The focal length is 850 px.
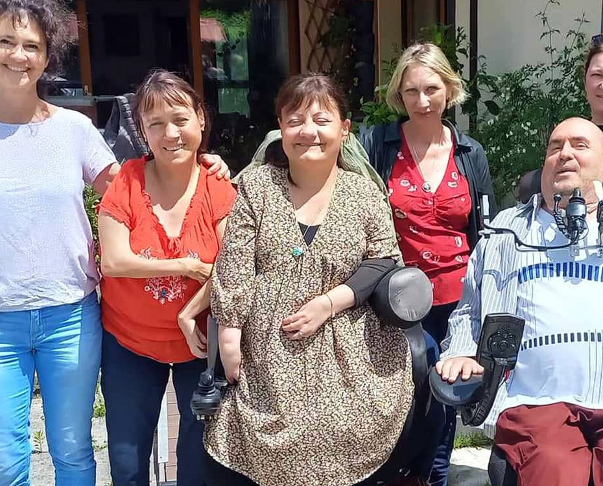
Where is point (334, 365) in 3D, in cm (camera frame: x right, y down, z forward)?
(9, 32, 225)

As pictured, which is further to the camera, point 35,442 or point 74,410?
point 35,442

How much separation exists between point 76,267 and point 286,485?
85 centimetres

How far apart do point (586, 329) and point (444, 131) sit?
3.24 feet

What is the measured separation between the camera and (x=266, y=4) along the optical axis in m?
8.72

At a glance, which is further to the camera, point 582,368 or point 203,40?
point 203,40

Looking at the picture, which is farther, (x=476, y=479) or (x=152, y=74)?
(x=476, y=479)

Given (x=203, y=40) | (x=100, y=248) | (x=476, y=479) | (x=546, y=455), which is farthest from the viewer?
(x=203, y=40)

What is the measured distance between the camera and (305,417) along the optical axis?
7.21 ft

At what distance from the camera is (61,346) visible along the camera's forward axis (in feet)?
7.98

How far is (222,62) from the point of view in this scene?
8.78 meters

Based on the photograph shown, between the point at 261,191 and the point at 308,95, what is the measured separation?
28 centimetres

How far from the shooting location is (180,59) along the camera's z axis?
29.2 feet

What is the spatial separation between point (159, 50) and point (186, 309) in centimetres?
697

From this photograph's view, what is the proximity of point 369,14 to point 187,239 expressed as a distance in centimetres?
558

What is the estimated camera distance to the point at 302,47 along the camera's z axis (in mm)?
8618

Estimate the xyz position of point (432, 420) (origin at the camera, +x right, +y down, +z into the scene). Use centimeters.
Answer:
(38, 52, 246)

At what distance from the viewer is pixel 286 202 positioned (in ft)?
7.60

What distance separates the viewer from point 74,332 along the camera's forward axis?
8.01ft

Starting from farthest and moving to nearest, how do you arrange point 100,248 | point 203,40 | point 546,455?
point 203,40
point 100,248
point 546,455

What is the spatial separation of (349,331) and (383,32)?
5618mm

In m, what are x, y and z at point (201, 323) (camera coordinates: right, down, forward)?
(-0.28, 0.23, 2.42)

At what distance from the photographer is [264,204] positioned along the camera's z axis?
230 cm
